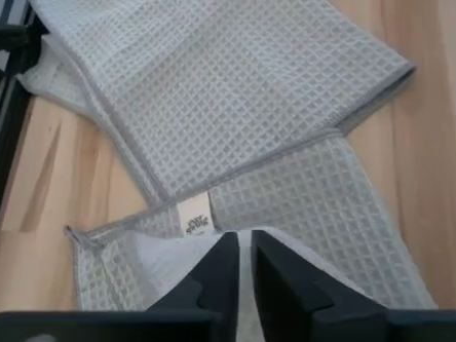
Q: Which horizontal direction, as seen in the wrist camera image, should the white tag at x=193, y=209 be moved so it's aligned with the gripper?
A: right
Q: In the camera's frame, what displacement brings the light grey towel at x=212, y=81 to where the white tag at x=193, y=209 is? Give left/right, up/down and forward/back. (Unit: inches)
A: left: 0.5 inches / down: 3.9 inches / back: 0.9 inches
